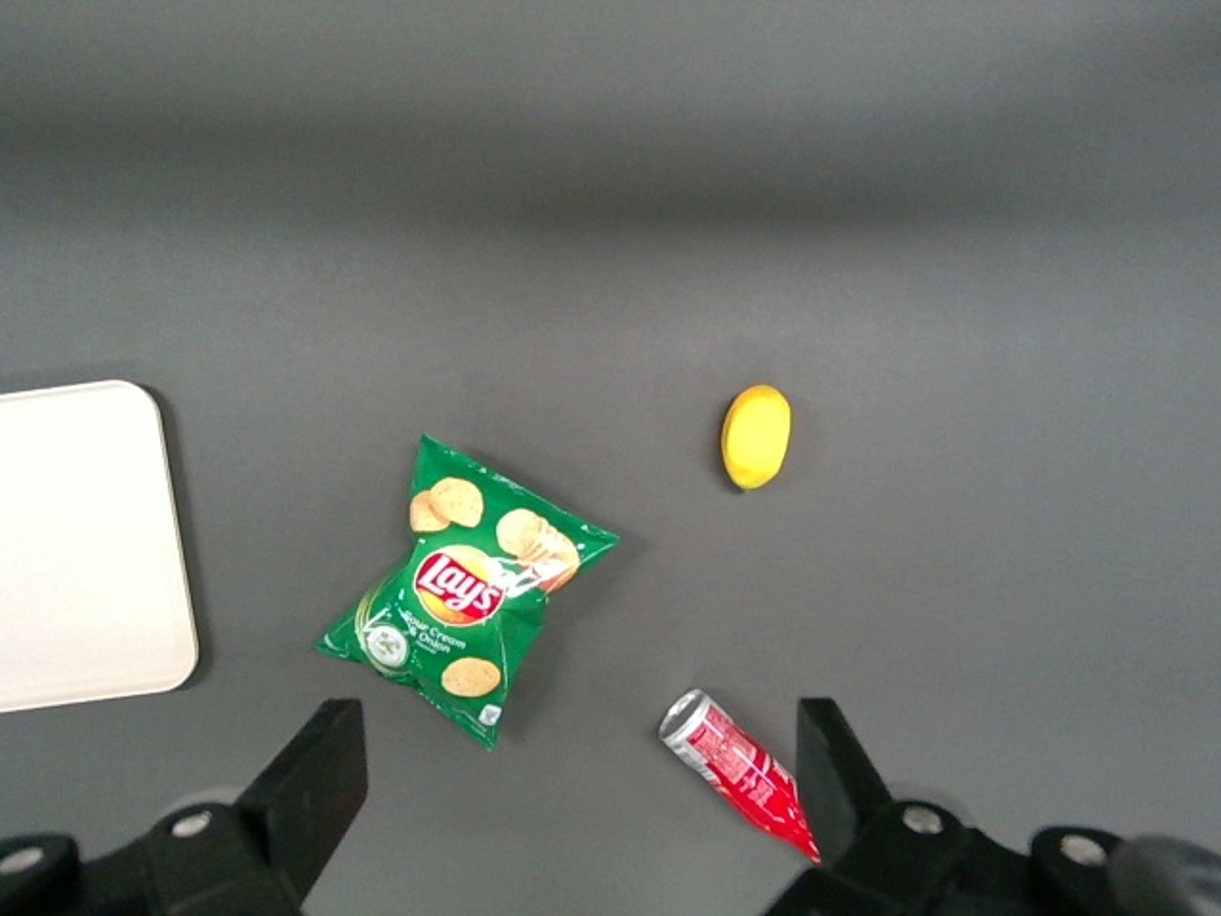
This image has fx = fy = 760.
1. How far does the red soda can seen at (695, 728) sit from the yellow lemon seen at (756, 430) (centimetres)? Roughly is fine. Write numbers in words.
twenty-three centimetres
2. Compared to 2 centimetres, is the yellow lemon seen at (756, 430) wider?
yes
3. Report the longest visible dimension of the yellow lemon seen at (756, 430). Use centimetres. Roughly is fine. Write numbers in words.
seven centimetres
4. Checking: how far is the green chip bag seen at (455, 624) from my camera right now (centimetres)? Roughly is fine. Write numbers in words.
fifty-five centimetres
